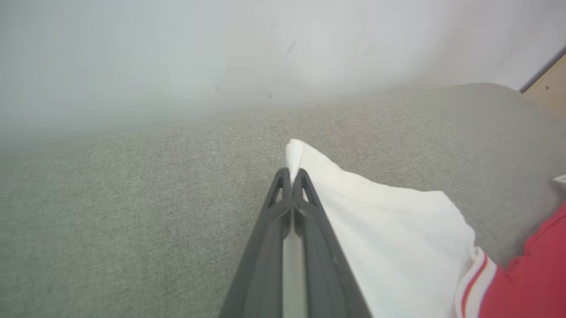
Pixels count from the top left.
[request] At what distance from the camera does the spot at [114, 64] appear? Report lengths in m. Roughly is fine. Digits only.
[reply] 0.26
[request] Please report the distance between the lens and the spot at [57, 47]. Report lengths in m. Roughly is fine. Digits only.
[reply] 0.22
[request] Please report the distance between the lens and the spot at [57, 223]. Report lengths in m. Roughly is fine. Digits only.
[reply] 0.13
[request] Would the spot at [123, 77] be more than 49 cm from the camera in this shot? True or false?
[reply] False.
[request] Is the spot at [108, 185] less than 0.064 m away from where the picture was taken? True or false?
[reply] False.
